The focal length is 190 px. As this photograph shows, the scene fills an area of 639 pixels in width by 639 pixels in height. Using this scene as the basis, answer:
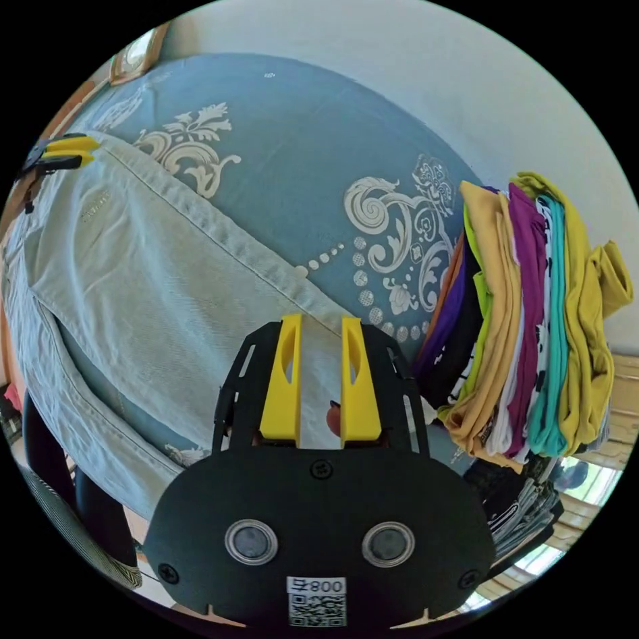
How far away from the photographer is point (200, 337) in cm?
17.3

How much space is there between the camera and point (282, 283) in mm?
192

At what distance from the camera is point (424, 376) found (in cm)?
19.9

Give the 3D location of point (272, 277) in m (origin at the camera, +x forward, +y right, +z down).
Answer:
(0.190, -0.049, -0.044)

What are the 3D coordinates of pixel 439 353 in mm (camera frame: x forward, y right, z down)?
(201, 147, 41)

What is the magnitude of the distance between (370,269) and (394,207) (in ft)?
0.351

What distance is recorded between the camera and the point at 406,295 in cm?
23.4

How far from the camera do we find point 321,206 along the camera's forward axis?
0.670 ft

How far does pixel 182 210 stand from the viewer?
0.160m

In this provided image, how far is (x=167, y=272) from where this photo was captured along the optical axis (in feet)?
0.516

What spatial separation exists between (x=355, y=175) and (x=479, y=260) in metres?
0.193

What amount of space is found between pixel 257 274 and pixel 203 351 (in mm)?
100

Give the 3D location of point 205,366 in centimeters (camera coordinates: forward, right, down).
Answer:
(17.7, -12.3, 4.9)

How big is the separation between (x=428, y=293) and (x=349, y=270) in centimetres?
12.5

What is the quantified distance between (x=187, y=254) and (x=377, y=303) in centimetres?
22.4

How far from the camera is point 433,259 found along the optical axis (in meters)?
0.246

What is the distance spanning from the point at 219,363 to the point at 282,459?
0.535ft

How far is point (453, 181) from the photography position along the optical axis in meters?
0.262

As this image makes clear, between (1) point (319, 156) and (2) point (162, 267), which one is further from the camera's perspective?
(1) point (319, 156)
